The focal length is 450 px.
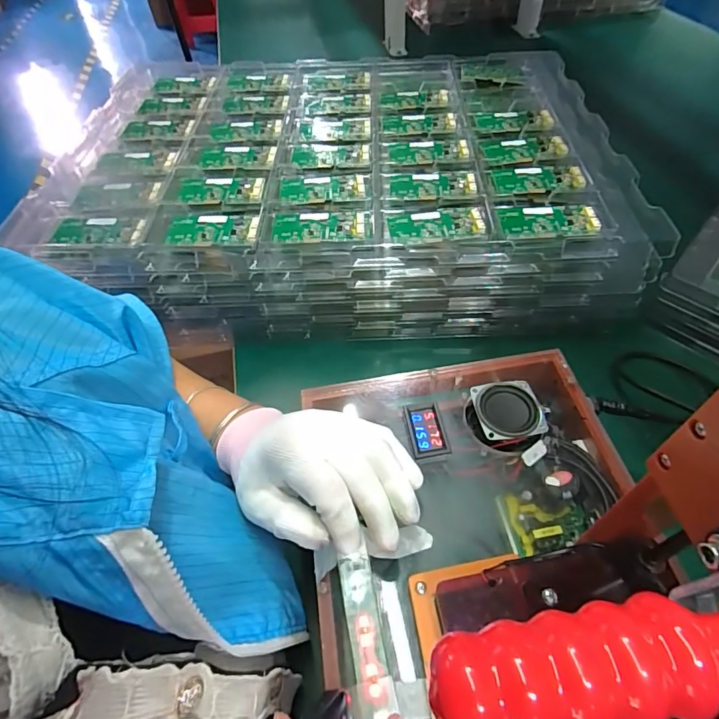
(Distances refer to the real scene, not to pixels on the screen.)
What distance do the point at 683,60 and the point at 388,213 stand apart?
107.1cm

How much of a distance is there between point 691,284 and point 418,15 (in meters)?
1.105

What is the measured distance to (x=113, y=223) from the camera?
0.484 meters

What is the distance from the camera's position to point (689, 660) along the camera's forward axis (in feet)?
0.267

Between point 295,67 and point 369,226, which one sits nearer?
point 369,226

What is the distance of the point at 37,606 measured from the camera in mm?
180

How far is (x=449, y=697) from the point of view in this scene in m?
0.084

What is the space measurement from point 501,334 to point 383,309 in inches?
5.70

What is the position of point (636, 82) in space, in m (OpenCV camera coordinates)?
(0.680, -0.681, 1.042)

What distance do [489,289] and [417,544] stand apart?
26.4 cm

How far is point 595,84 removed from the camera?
1062mm

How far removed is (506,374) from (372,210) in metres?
0.225

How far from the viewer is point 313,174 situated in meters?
0.521

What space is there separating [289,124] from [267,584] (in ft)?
1.794

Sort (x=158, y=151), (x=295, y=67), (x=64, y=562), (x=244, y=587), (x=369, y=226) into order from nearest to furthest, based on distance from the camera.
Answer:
(x=64, y=562), (x=244, y=587), (x=369, y=226), (x=158, y=151), (x=295, y=67)

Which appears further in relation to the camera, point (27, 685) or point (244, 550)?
point (244, 550)

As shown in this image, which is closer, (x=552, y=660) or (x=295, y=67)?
(x=552, y=660)

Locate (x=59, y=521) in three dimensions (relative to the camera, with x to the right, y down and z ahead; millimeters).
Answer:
(-115, 62, 180)

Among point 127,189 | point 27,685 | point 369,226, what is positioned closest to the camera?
point 27,685

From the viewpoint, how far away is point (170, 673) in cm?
21.3

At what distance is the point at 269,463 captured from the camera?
28.4 cm

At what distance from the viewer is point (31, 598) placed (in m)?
0.179

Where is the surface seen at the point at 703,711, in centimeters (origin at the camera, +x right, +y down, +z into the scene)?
(6.2, 6.3, 8.1)
